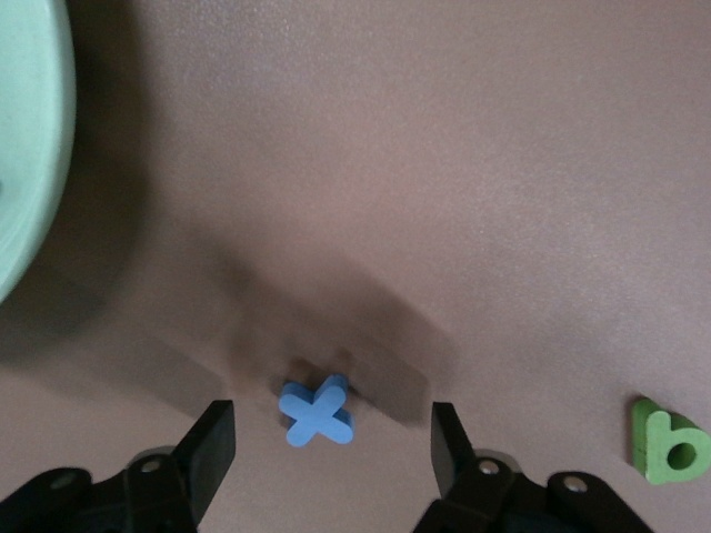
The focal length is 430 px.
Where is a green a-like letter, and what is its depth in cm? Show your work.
Pixel: (669, 443)
Edges: (671, 412), (671, 482)
Apparent span = 482 - 412 = 70 px
Physical span ≈ 2.6 cm
Depth = focal length × physical span / apparent span = 430 × 2.6 / 70 = 16.0 cm
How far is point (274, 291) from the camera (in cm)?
14.6
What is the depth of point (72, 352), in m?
0.152
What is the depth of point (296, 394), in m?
0.151
